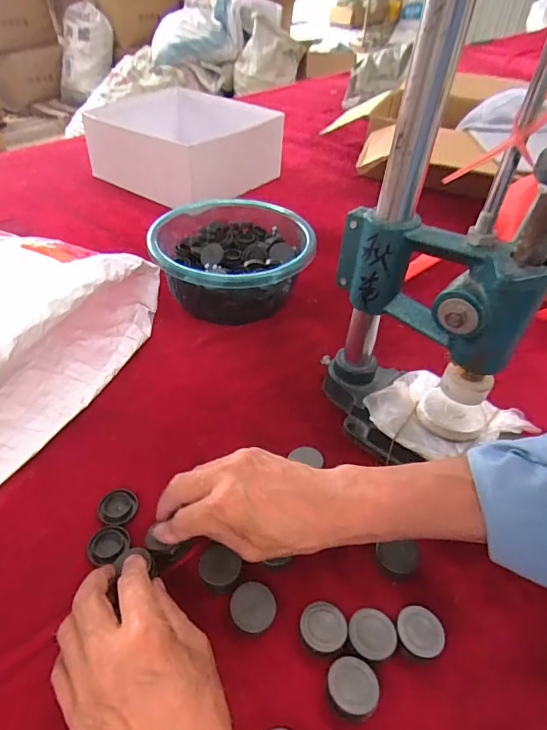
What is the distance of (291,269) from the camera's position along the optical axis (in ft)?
1.742

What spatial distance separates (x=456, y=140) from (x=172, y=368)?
2.177ft

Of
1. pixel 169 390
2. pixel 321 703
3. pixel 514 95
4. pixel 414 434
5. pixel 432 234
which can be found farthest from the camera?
pixel 514 95

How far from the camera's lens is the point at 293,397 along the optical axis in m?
0.500

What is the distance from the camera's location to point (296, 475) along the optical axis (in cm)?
32.8

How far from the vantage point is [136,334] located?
525 millimetres

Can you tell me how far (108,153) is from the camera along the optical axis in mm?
826

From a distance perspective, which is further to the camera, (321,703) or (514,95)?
(514,95)

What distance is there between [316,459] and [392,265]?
0.604 feet

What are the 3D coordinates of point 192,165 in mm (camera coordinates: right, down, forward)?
(-144, -348, 781)

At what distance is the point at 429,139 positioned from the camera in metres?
0.333

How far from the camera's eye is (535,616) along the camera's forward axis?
34.5 cm

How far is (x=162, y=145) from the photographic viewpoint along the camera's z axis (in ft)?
2.438

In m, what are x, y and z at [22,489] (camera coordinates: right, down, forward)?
(-0.224, 0.110, 0.386)

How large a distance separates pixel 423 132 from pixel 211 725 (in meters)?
0.400

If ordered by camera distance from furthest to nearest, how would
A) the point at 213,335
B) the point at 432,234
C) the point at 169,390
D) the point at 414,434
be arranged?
the point at 213,335
the point at 169,390
the point at 414,434
the point at 432,234

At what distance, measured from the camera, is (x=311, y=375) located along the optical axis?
1.712ft

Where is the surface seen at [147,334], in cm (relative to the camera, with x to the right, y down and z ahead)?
(-15.5, -3.7, 53.8)

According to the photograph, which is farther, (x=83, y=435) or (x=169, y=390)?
(x=169, y=390)

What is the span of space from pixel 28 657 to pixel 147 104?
1057 mm

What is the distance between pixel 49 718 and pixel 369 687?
20.7 centimetres

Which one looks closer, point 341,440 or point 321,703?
point 321,703

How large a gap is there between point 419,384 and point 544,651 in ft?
0.798
